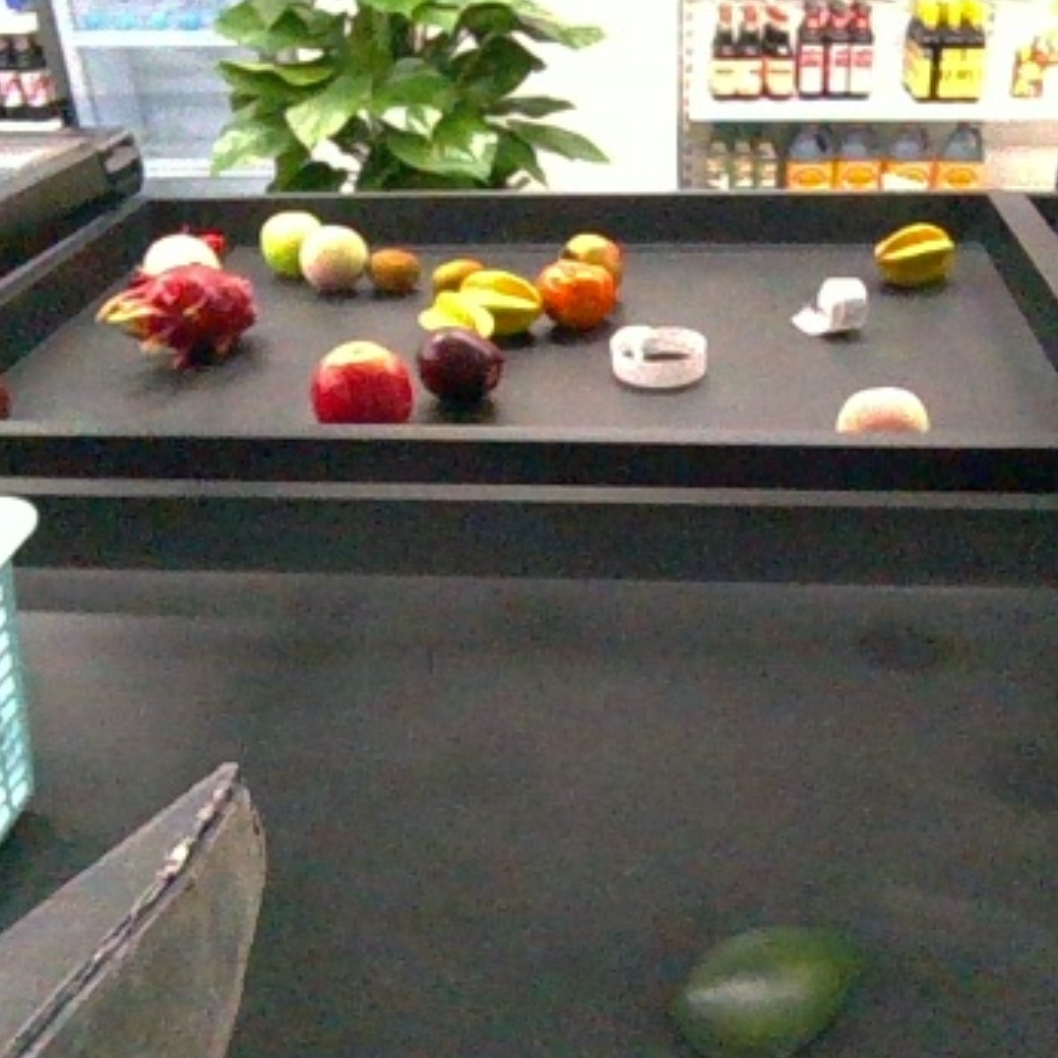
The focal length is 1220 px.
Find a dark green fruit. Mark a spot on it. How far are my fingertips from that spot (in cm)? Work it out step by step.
Where the fingertips would meet: pixel (724, 796), depth: about 10.0 cm
Dark green fruit: pixel (763, 992), depth: about 55.2 cm
Ahead = object depth - fingertip depth = 55.2 - 10.0 = 45.2 cm
Right of the fingertips: about 5.3 cm
Down from the fingertips: about 19.1 cm
Distance = sqrt(ahead^2 + right^2 + down^2) = sqrt(45.2^2 + 5.3^2 + 19.1^2) = 49.4 cm
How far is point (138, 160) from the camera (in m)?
1.649
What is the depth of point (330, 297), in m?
1.461
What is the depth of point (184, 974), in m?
0.083
